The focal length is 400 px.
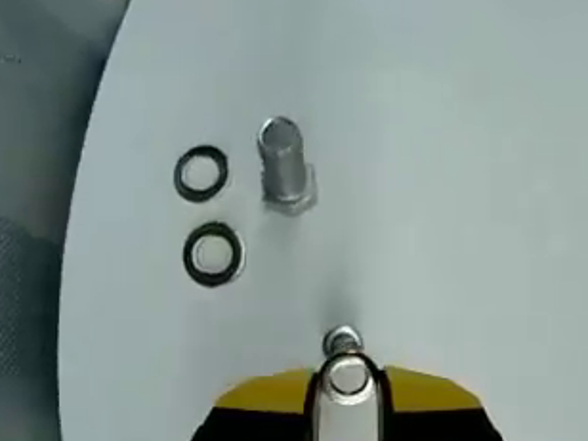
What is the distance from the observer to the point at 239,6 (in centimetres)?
27.4

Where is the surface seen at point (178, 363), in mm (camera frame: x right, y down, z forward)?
(-63, 78, 205)

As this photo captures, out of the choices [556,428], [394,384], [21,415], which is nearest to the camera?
[394,384]

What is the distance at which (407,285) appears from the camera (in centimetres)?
20.8

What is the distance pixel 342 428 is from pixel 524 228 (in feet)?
0.503

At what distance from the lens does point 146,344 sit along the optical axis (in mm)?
209

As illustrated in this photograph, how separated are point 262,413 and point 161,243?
16.0 centimetres

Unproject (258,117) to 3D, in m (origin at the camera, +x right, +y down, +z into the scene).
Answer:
(-0.022, -0.063, 0.243)

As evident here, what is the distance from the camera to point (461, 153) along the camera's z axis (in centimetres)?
22.8

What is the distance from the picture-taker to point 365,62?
25.1cm

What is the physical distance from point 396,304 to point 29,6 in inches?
12.62

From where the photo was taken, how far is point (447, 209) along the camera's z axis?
0.718 feet

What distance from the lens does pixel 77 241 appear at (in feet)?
0.751

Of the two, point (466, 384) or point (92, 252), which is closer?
point (466, 384)

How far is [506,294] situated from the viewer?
20.2cm

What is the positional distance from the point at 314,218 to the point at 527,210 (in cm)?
12.9

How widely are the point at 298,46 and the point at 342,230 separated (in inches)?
5.16

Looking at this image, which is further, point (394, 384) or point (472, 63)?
point (472, 63)

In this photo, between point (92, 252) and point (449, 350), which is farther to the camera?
point (92, 252)

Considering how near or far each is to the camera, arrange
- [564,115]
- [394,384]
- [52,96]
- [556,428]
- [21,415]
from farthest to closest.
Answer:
[52,96]
[564,115]
[21,415]
[556,428]
[394,384]

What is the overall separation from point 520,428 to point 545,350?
0.048 metres

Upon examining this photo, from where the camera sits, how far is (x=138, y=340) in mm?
209

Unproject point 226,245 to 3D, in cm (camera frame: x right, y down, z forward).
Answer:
(-3.7, 1.4, 22.1)
